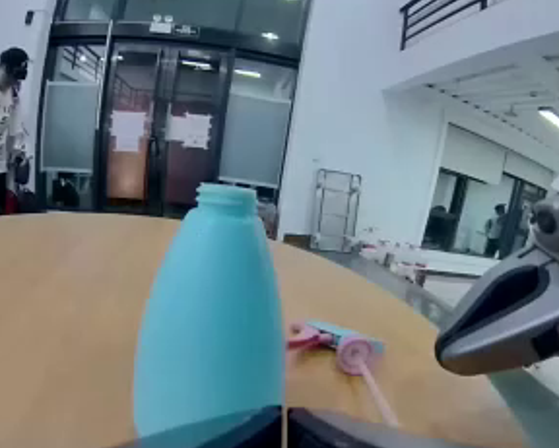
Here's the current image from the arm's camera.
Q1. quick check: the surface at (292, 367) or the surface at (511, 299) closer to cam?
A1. The surface at (511, 299)

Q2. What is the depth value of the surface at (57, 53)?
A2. 2.97 meters

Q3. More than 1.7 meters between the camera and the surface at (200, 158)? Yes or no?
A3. Yes

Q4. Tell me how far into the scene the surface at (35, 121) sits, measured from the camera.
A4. 2.89 meters

